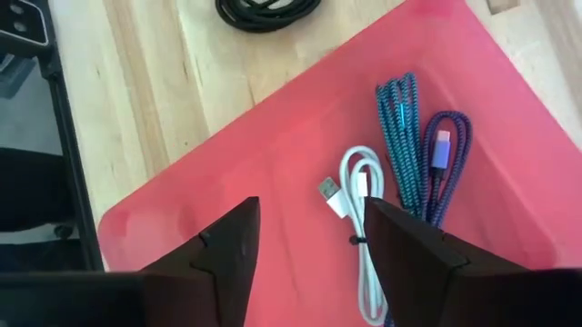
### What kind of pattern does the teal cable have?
It has a braided pattern of teal and dark colours.

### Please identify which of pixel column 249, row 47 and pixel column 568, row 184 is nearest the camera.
pixel column 568, row 184

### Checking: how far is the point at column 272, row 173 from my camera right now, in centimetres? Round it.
23 cm

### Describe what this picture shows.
A dark two-fingered gripper is above a pinkish-red surface with bundled white, teal and dark purple cables on it, with light wood and a coil of black cable beyond.

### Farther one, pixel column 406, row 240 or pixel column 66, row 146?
pixel column 66, row 146

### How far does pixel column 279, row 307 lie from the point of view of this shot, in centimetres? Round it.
23 cm

